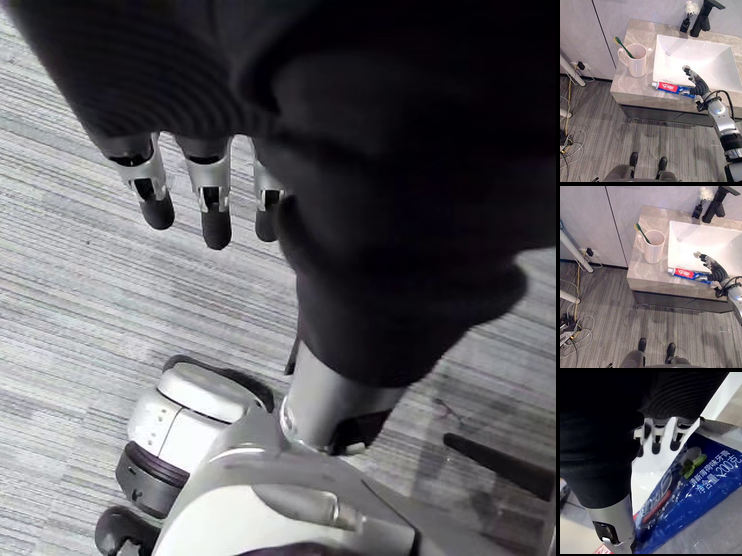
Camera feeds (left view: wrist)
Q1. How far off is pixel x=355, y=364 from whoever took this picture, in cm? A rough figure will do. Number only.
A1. 10

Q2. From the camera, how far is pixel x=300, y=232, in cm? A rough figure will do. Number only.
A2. 8

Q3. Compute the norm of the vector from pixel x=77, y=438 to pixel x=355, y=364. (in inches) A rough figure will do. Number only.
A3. 24

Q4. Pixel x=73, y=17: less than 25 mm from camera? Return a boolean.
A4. false

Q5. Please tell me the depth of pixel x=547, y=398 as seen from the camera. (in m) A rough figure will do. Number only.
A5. 0.67

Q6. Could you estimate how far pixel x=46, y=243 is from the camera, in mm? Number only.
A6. 565

